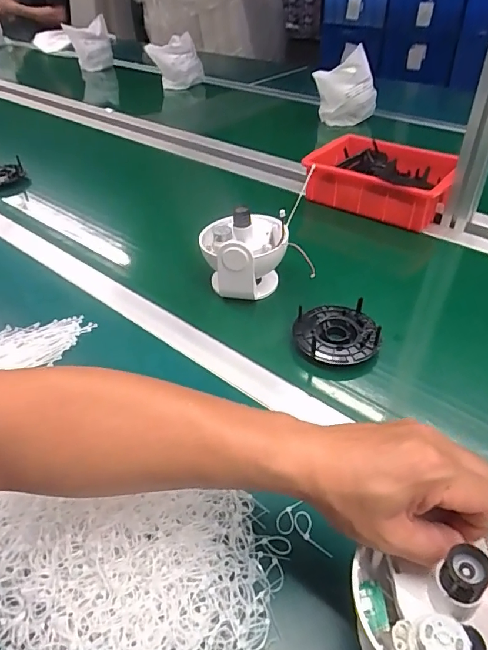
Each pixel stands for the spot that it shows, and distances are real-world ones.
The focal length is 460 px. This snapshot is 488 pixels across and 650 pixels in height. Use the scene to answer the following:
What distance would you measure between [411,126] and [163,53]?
32.51 inches

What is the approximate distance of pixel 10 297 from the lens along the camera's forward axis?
63.9 centimetres

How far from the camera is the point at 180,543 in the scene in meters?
0.345

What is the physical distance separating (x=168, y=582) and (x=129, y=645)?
43 millimetres

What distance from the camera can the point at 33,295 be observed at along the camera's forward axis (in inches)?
24.97

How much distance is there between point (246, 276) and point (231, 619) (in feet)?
1.230

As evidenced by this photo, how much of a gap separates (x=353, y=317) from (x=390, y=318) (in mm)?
360

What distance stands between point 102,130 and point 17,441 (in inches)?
46.96

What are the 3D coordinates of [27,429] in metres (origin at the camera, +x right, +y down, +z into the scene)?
(-0.129, 0.062, 0.273)

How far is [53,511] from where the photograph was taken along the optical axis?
368 mm

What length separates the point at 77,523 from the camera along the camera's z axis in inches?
13.87

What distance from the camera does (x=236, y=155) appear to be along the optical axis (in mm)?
1048

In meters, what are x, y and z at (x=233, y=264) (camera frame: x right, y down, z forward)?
(-0.013, -0.076, 0.572)

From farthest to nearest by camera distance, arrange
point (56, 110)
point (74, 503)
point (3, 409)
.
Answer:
point (56, 110) → point (74, 503) → point (3, 409)

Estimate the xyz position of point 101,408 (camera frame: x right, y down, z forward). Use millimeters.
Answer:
(-90, 52, 287)

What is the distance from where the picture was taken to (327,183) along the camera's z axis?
0.810 metres

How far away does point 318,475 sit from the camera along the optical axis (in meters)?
0.279

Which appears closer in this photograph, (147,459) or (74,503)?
(147,459)

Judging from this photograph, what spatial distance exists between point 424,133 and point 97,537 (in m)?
1.309

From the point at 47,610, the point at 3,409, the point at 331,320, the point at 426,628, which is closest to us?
the point at 426,628

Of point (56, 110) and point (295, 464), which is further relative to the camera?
point (56, 110)

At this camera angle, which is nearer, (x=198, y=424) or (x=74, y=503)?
(x=198, y=424)

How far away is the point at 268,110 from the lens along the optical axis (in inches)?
58.36
